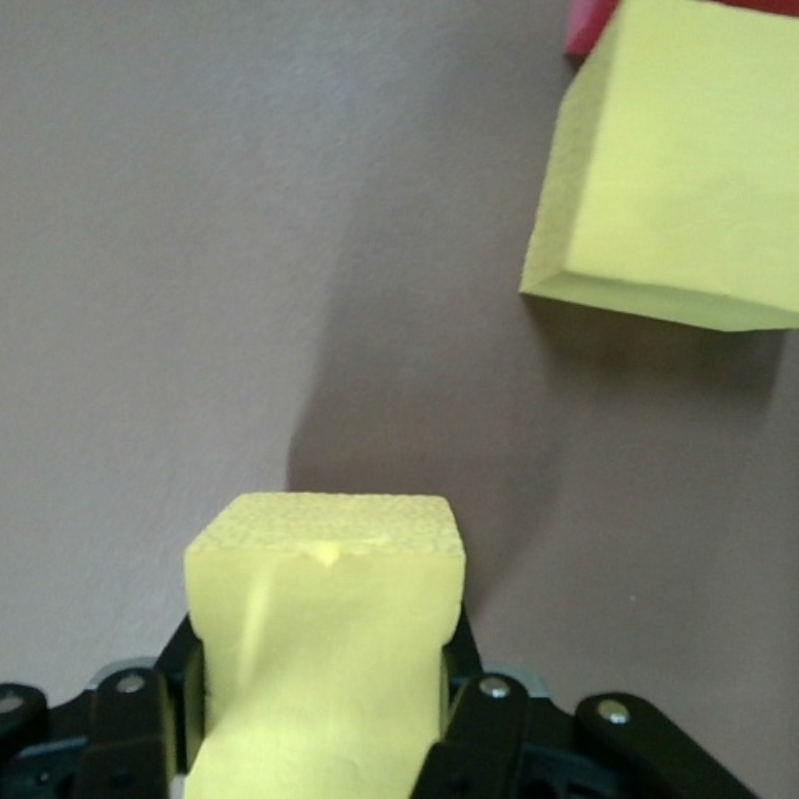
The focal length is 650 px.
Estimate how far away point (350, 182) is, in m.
0.196
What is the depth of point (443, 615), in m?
0.132
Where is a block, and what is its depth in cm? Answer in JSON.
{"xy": [325, 595], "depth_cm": 13.0}
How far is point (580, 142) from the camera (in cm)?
15.2
